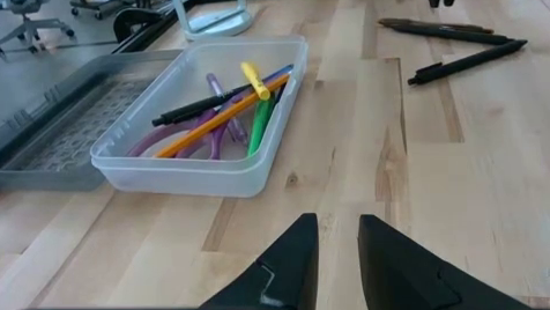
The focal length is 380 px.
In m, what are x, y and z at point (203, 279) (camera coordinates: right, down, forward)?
(-0.042, 0.074, 0.226)

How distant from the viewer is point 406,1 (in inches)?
20.73

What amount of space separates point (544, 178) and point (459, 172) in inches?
2.10

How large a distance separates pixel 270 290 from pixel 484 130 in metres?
0.278

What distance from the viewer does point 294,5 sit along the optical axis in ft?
1.957

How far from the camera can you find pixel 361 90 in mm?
361

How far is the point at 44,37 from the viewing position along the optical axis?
3.376 meters

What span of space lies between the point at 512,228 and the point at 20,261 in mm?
321

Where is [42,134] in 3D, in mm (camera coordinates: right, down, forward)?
(-229, -20, 387)

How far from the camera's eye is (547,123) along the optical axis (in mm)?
274

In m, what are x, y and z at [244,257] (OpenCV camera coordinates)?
(-0.019, 0.063, 0.233)

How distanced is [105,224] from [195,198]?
0.067 metres

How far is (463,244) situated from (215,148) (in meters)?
0.187

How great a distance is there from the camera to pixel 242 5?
1.885 feet

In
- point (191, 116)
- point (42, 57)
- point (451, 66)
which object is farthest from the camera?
point (42, 57)

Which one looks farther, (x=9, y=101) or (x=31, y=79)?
(x=31, y=79)

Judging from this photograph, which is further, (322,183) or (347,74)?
(347,74)

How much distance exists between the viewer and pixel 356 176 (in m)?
0.269

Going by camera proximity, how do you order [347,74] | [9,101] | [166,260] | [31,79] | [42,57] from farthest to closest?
[42,57] > [31,79] > [9,101] > [347,74] > [166,260]

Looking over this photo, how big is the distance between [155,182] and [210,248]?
0.069 meters

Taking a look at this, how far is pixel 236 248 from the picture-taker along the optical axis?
24.0 cm

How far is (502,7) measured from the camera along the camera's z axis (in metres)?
0.455

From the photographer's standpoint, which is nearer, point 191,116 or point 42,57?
point 191,116
